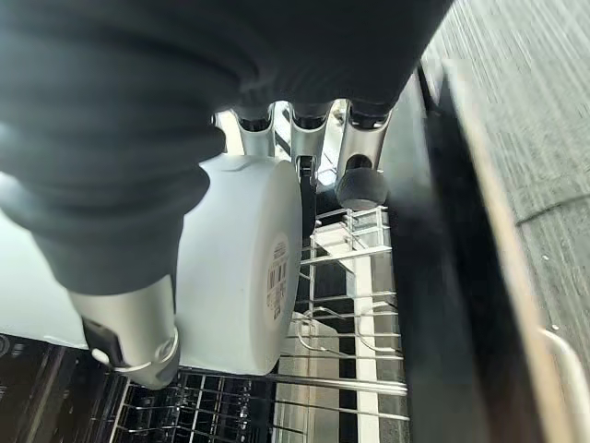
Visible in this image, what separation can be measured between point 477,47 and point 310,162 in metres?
1.016

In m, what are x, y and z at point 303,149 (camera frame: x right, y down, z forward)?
(0.011, -0.044, 0.144)

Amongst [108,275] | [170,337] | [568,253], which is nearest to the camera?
[108,275]

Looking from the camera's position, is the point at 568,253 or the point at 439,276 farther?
the point at 568,253

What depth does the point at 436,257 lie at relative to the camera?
0.132 metres

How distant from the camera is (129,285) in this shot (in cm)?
5.8

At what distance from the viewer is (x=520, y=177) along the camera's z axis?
63.5 cm

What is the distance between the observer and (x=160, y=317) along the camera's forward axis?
0.228 feet

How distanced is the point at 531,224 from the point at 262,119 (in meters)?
0.697

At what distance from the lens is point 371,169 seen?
0.123m

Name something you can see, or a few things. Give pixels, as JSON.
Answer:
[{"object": "white bowl", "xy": [242, 262]}]

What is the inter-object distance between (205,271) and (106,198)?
44 millimetres

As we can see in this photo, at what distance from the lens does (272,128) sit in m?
0.134

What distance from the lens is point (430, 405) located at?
4.51 inches

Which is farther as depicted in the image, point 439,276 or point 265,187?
point 439,276

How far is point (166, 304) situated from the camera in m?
0.069

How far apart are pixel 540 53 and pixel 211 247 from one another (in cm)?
104.1

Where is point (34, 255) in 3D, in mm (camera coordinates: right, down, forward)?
(-79, 5, 91)
